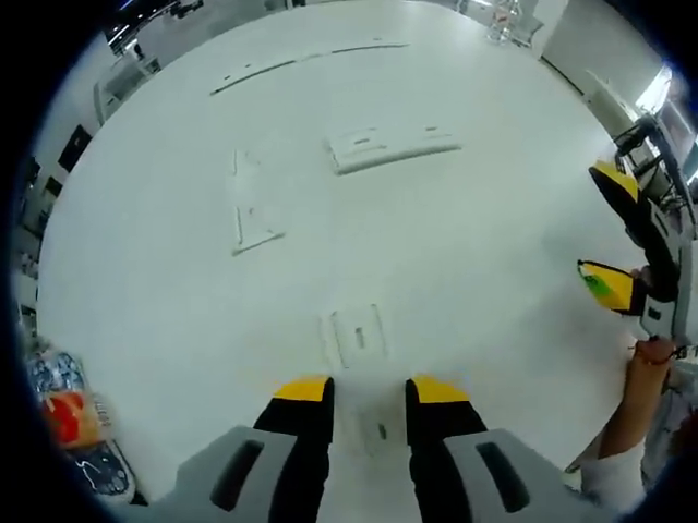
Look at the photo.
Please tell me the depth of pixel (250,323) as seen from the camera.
12.9 centimetres.
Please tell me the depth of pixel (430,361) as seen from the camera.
12.6 centimetres.
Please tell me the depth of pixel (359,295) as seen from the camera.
13.6 centimetres.
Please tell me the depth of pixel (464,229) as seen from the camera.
14.3 centimetres.
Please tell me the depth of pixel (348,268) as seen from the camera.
14.0 centimetres.
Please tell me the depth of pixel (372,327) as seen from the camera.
13.2 centimetres.
